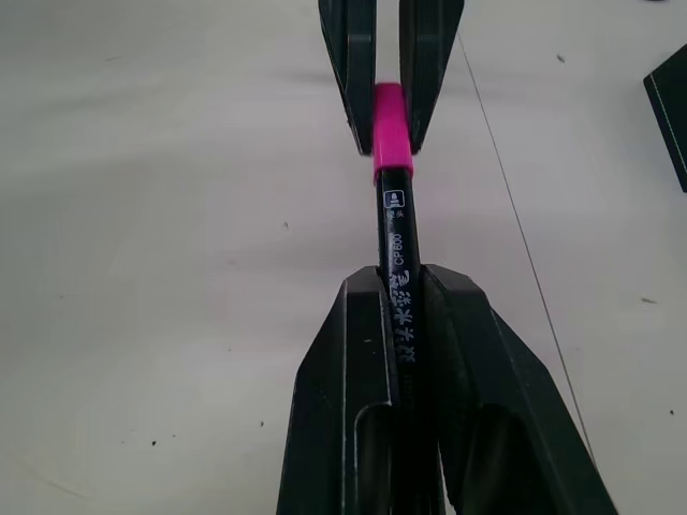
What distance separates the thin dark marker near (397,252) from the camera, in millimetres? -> I'd estimate 91 mm.
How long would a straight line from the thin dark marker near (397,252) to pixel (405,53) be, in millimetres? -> I get 67 mm.
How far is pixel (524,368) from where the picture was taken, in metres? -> I'd say 0.062 m.
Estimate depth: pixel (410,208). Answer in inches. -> Approximately 3.8 in.
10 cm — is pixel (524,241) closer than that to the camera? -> No
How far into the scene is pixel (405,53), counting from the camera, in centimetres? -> 12.3 cm from the camera.
